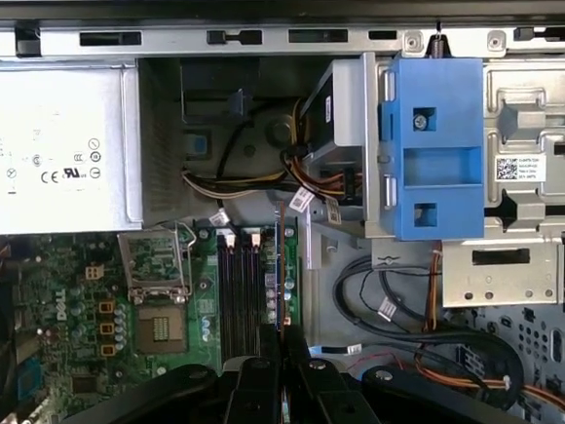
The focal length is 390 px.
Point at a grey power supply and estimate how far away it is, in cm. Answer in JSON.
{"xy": [34, 144], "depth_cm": 18.0}
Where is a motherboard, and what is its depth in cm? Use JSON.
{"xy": [69, 311], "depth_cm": 32.6}
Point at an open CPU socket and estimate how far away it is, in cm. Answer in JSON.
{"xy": [157, 327], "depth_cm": 32.8}
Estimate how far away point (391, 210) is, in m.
0.181
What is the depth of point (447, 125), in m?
0.173
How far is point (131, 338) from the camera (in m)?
0.329
